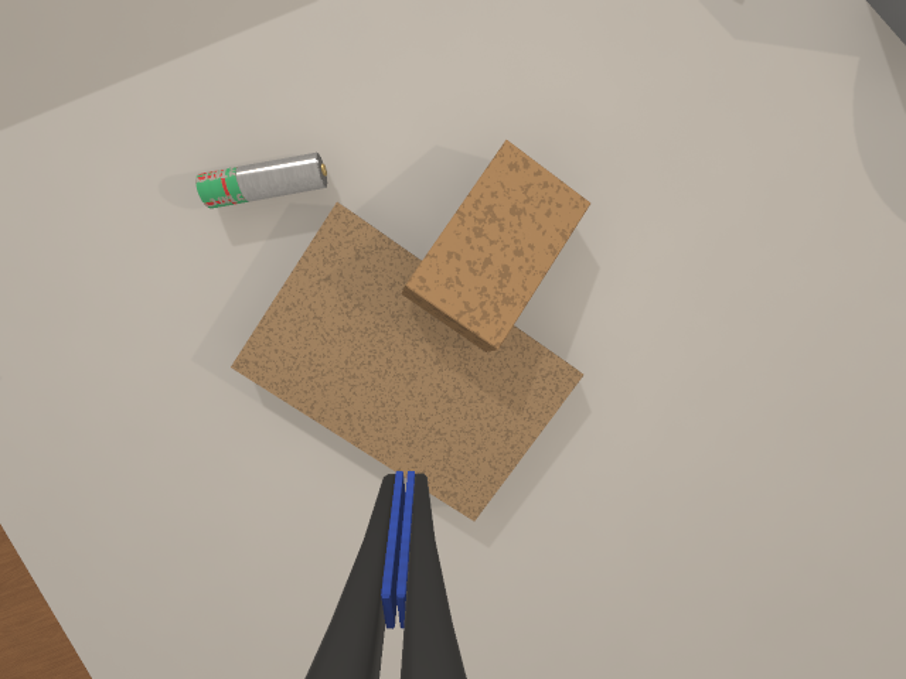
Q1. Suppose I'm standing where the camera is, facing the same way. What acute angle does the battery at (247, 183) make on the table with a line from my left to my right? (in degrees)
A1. 10

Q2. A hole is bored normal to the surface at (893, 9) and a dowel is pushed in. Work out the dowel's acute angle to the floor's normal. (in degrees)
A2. 90

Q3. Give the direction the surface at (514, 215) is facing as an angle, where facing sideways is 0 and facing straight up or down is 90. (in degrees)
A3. 74

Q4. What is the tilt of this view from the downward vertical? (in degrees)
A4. 9

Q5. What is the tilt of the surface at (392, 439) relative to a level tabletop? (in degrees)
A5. 0

